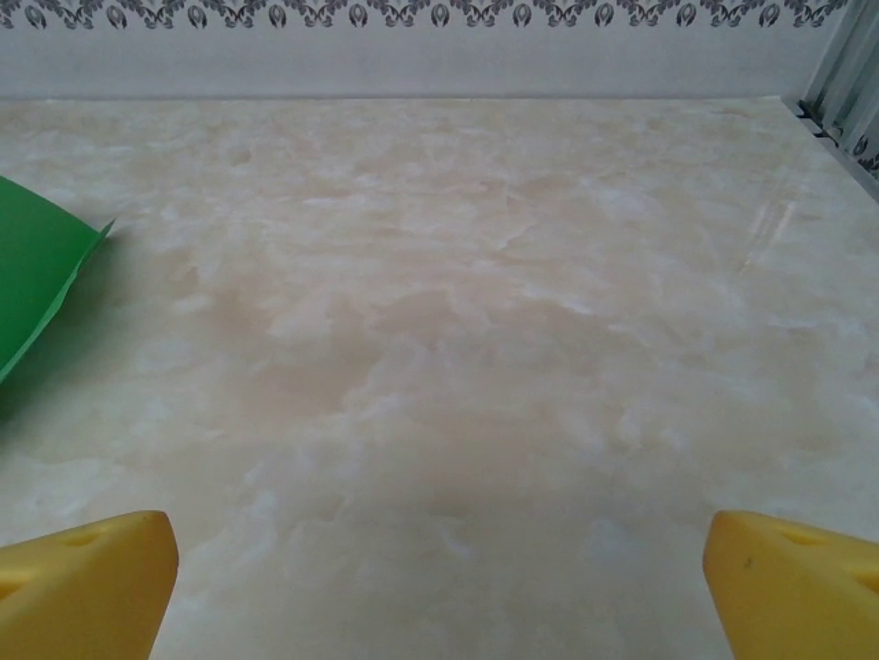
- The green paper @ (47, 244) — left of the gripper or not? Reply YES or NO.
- YES
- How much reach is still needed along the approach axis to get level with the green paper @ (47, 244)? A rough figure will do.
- approx. 17 cm
